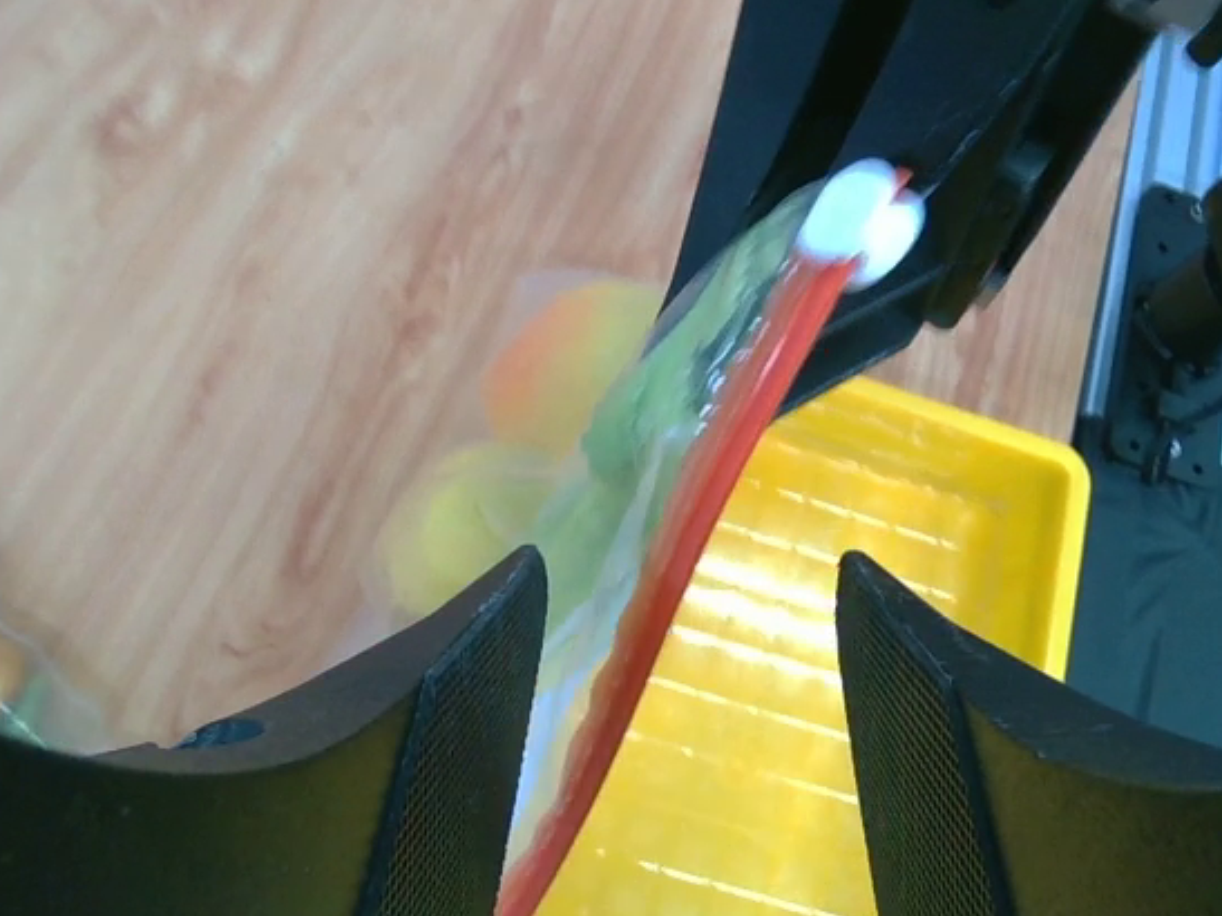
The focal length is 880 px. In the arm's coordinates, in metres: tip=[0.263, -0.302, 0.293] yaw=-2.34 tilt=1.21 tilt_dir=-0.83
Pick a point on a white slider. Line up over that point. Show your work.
White slider: pixel (867, 220)
Spot straight below the gripper: (689, 582)
Gap right in the image ≈ 0.018 m
Gap up in the image ≈ 0.041 m
Image right, in the arm's axes = (cos(yaw), sin(yaw)) = (cos(-2.34), sin(-2.34)) = (-0.696, -0.718)
Image up, in the arm's axes = (-sin(yaw), cos(yaw)) = (0.718, -0.696)
Move = gap right × image right + gap up × image up = 0.018 × (-0.696, -0.718) + 0.041 × (0.718, -0.696) = (0.017, -0.041) m
New position = tip + move = (0.263, -0.302) + (0.017, -0.041) = (0.280, -0.343) m
Distance to move = √(0.017² + (-0.041)²) = 0.044 m
Lined up before the move (within 0.02 m)? 0.044 ≥ 0.02, so no
